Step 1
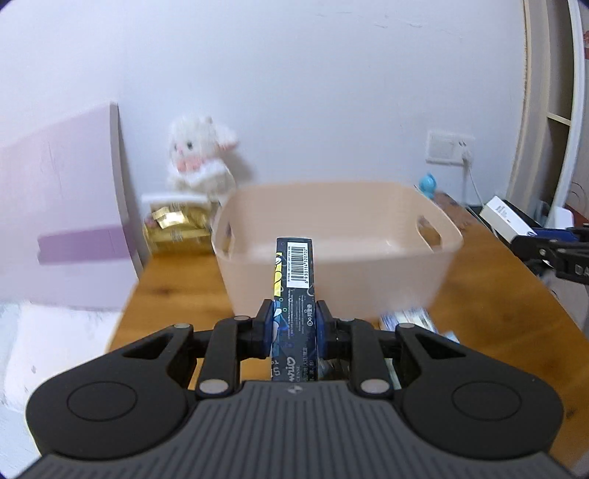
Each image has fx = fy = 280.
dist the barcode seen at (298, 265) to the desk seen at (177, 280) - 33.5cm
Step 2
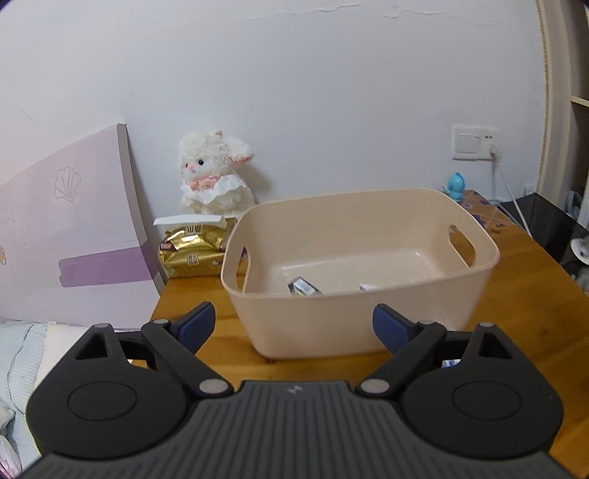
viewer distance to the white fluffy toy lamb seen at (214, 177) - 50.3cm
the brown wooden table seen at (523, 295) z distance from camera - 31.1cm
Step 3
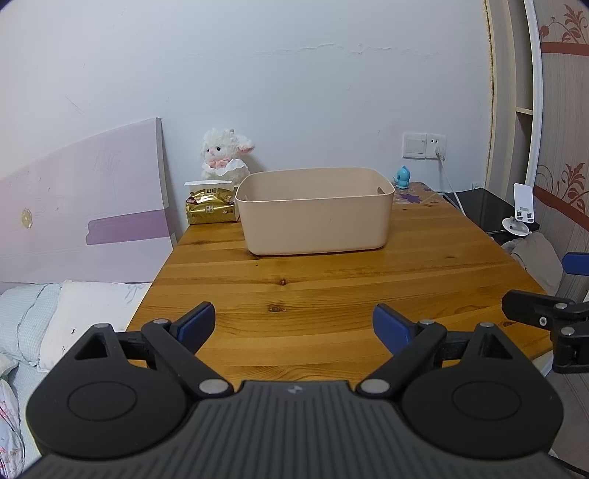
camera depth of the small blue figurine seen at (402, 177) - 81.8cm
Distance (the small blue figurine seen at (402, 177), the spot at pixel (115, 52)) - 106.5cm
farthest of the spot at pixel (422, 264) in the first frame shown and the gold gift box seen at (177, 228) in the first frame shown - The gold gift box seen at (177, 228) in the first frame shown
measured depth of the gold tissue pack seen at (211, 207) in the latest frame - 67.0cm
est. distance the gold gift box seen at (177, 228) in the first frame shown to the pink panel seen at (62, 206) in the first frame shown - 41.0cm
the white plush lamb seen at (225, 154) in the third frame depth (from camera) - 72.8cm
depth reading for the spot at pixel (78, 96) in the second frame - 46.3cm
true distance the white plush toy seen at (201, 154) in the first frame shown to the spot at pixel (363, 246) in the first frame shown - 35.8cm
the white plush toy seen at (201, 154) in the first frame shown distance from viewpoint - 50.9cm
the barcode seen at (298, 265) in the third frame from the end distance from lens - 14.9cm
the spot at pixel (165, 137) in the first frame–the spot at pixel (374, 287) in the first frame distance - 57.4cm
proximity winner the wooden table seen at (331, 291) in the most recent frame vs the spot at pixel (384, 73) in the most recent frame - The wooden table seen at (331, 291) in the most recent frame
